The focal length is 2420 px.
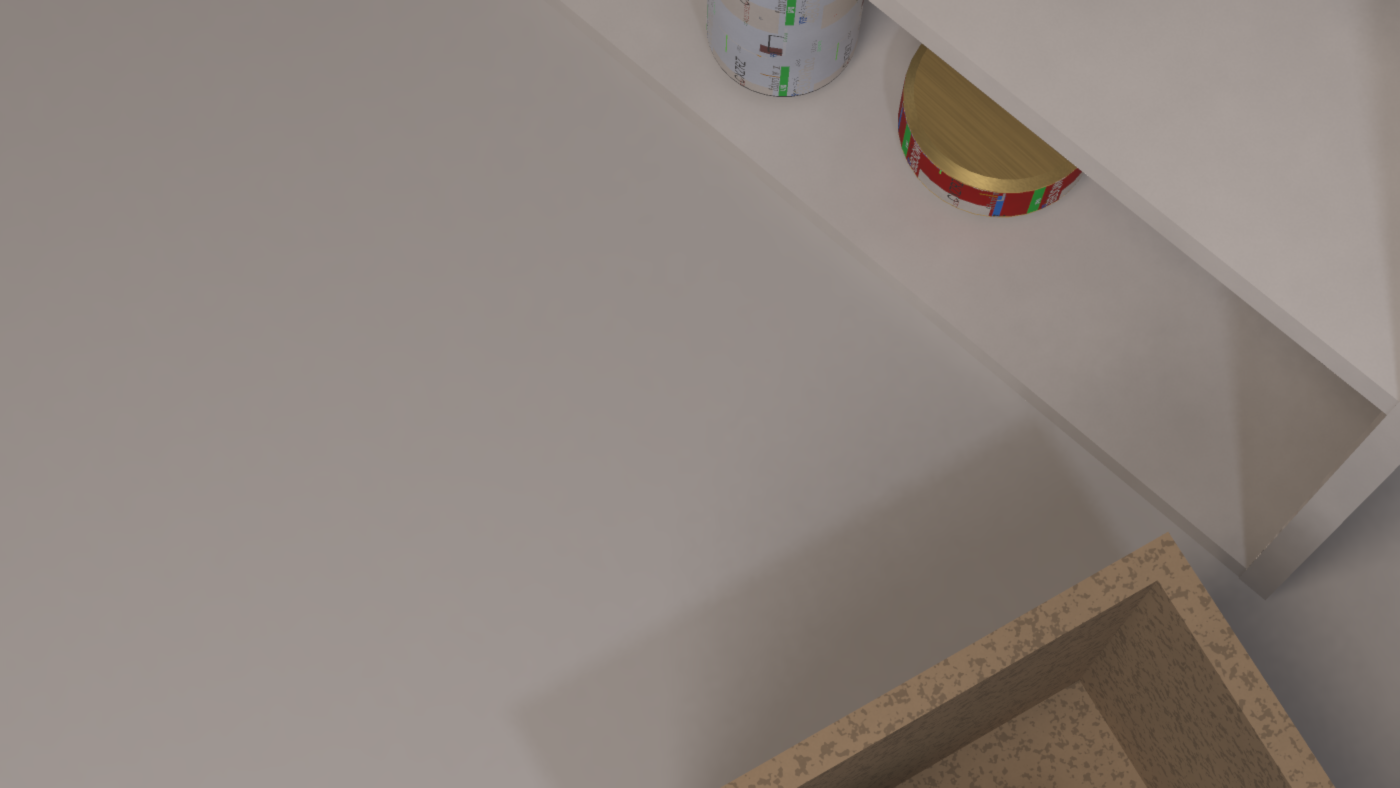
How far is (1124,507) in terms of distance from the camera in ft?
3.288

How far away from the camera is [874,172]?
1.033 m

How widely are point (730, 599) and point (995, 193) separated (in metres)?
0.200

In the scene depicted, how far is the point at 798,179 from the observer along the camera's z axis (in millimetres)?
1032

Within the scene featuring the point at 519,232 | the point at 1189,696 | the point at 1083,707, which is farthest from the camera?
the point at 519,232

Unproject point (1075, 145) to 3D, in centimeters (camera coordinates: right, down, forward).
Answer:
(12.4, -8.2, 80.2)

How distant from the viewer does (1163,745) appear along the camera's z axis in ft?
2.988

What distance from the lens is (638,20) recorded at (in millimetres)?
1055

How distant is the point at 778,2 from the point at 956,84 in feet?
0.310

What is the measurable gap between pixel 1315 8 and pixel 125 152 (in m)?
0.512

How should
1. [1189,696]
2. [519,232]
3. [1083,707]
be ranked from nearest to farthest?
[1189,696] < [1083,707] < [519,232]

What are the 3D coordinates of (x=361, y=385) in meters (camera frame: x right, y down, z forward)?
(-0.142, -0.004, 1.016)

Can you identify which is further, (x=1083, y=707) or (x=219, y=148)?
(x=219, y=148)

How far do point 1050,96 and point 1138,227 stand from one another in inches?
9.17

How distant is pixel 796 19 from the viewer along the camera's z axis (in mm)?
971

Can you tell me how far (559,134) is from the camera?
105.3 cm

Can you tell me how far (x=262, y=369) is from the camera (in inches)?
40.06

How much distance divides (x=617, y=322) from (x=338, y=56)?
175 millimetres

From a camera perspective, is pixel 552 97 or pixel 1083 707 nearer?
pixel 1083 707

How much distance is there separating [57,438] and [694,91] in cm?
30.6

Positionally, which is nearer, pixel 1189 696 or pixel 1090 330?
pixel 1189 696

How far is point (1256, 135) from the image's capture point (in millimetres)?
802

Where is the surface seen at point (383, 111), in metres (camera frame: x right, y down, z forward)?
(-0.138, -0.123, 1.055)
